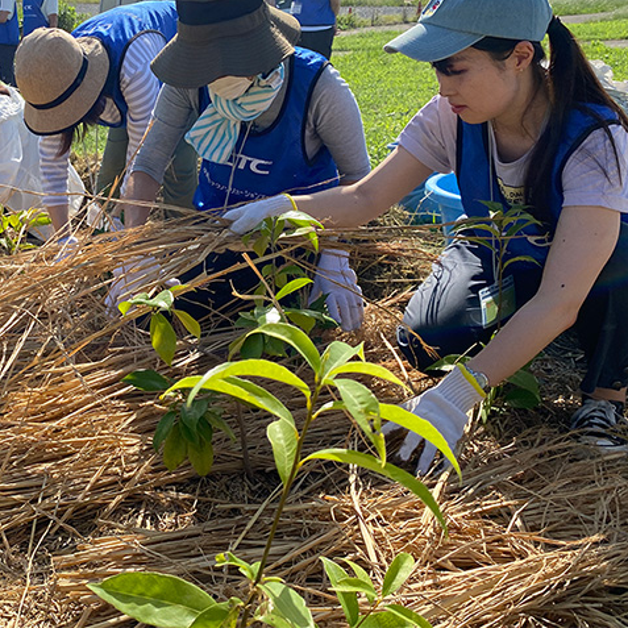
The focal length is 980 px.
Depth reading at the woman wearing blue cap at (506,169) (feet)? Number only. 6.0
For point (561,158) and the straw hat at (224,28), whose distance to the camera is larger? straw hat at (224,28)
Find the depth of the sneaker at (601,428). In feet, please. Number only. 5.8
